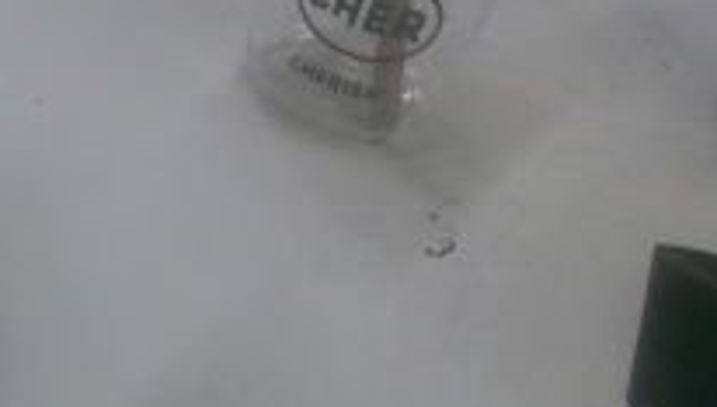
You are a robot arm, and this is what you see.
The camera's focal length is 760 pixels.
**More than 60 mm between the camera and the spot at (663, 311)? (Y/N)**
Y

**Do you think the cup at (381, 26) or the spot at (690, 33) is closer to the camera?**
cup at (381, 26)

**Depth to the spot at (116, 116), please. [mm]**
229

**Which is the closer of the two, the spot at (283, 57) or the spot at (464, 353)?**
spot at (464, 353)

